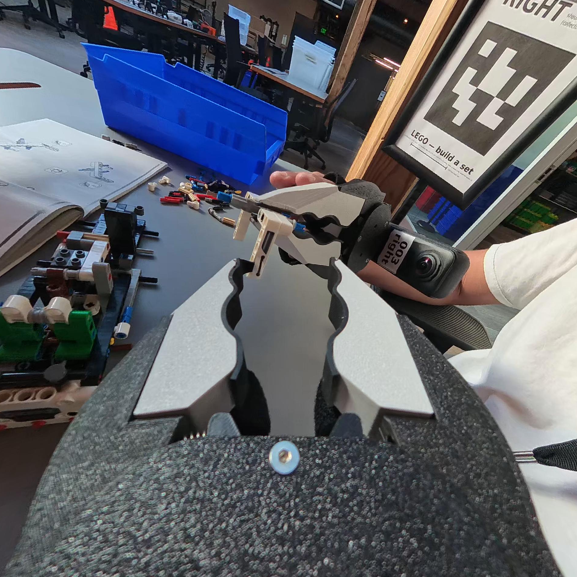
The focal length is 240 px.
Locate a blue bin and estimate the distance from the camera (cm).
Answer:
(186, 115), 38.5 cm

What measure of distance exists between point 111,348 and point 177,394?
0.14m

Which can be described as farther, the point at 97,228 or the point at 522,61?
the point at 522,61

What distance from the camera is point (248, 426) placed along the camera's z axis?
17.2cm

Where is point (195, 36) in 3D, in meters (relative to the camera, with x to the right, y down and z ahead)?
(-1.305, -3.558, 3.429)

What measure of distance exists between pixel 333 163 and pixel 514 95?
373.1 cm

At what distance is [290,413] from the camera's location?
18.8 centimetres

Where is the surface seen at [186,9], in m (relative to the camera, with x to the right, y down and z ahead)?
(-1.928, -5.291, 4.608)

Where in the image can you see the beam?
(260, 245)

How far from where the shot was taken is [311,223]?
0.22m

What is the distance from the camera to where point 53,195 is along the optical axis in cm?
25.3

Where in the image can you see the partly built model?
(69, 295)

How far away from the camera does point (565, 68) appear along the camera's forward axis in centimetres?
36.8

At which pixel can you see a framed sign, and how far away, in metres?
(486,90), 0.438 metres

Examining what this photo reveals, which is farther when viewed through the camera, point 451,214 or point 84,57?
point 84,57

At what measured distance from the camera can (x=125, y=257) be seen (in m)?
0.19

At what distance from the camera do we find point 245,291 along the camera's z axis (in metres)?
0.26

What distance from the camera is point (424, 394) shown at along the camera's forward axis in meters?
0.07

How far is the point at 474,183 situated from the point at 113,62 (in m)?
0.65

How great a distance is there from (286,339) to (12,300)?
181 millimetres

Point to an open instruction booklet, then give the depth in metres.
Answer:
(60, 166), 0.297 metres
